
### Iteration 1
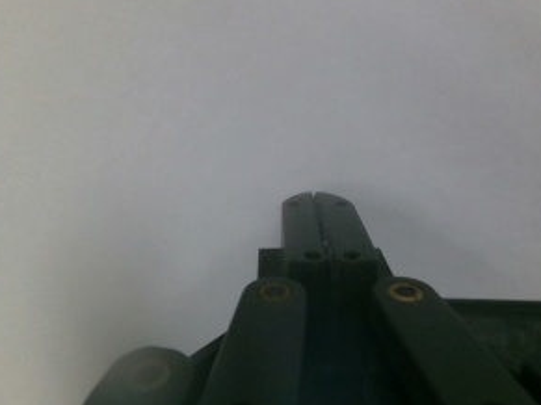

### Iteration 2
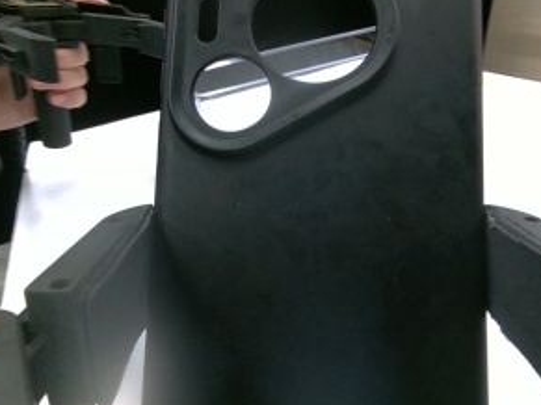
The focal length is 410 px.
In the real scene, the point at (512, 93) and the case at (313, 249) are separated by forty-four centimetres, point to point.
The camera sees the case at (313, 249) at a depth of eight centimetres.
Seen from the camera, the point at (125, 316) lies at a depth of seven centimetres.
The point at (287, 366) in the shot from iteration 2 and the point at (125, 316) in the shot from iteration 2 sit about three centimetres from each other.
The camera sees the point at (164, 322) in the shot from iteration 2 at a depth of eight centimetres.
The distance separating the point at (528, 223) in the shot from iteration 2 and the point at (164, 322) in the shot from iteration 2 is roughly eight centimetres.
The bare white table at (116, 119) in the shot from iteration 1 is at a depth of fourteen centimetres.
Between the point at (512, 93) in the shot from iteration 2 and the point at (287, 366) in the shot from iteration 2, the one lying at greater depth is the point at (512, 93) in the shot from iteration 2.
